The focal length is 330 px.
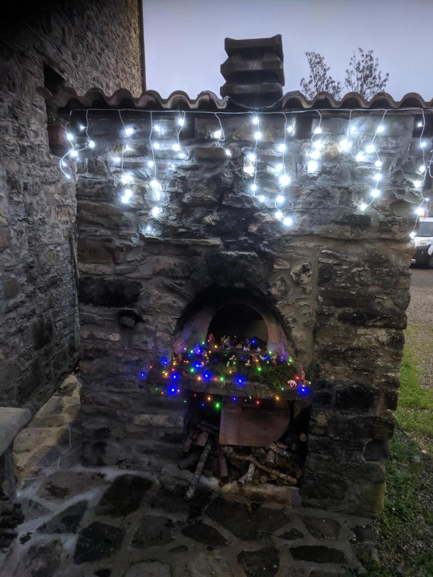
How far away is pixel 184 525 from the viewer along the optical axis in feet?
9.74

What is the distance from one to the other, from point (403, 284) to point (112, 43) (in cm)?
712

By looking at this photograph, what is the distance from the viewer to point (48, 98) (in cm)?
286

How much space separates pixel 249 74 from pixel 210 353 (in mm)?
2732

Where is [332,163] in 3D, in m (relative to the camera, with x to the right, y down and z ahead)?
(1.00, -1.08, 2.87)

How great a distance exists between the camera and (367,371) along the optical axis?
3.02 metres

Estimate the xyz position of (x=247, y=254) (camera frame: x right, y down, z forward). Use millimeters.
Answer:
(283, -312, 3049)

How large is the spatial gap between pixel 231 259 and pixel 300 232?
66 centimetres

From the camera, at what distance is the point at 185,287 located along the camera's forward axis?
10.5ft

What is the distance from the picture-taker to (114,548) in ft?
9.02

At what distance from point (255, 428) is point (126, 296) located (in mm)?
1971

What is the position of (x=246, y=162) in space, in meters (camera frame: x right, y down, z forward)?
(0.27, -1.11, 2.95)

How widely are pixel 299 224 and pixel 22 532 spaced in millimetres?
3595

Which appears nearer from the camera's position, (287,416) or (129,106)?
(129,106)

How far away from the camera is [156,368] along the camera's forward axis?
3330 millimetres

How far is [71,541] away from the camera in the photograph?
2.79 meters

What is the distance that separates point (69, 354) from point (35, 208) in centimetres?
249

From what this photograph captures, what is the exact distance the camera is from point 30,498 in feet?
10.4

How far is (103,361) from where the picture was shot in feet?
11.3

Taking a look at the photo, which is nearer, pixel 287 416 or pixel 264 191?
pixel 264 191
